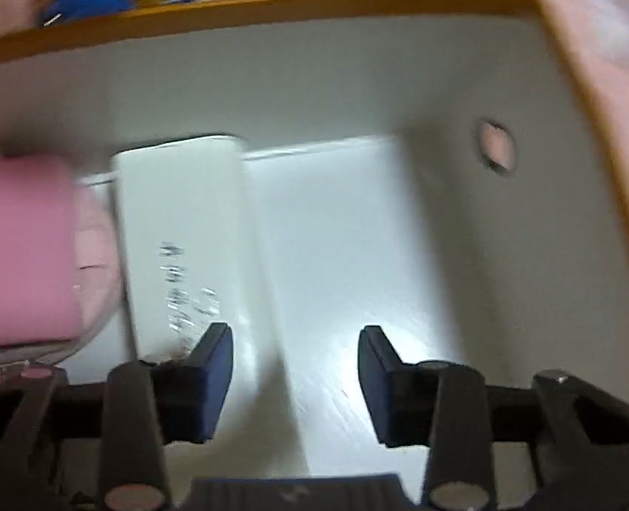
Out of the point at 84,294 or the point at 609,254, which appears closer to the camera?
the point at 609,254

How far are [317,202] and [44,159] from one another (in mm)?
132

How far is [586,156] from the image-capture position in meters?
0.18

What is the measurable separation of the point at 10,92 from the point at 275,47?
101mm

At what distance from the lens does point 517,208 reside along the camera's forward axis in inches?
9.24

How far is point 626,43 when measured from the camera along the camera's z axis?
0.34 metres

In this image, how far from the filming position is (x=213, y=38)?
0.591 ft

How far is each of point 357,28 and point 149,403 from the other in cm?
15.7

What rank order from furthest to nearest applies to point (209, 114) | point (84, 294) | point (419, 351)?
point (419, 351), point (209, 114), point (84, 294)

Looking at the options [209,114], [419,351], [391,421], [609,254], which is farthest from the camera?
[419,351]

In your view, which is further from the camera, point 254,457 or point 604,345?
point 254,457

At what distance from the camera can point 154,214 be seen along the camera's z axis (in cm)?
22.7

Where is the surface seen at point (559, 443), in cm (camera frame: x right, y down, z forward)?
(3.4, 2.7, 6.9)

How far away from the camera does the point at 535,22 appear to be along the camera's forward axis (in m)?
0.19

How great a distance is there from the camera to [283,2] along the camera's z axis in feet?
0.56

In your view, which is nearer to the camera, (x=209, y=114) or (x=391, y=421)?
(x=391, y=421)

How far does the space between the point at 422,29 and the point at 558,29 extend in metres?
0.05

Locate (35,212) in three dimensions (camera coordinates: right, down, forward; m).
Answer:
(-0.108, -0.015, 0.197)

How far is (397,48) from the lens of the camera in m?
0.21

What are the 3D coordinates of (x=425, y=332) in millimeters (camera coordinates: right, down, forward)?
(54, 38, 267)

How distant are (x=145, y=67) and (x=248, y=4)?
4.6cm

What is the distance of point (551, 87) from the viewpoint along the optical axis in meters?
0.19
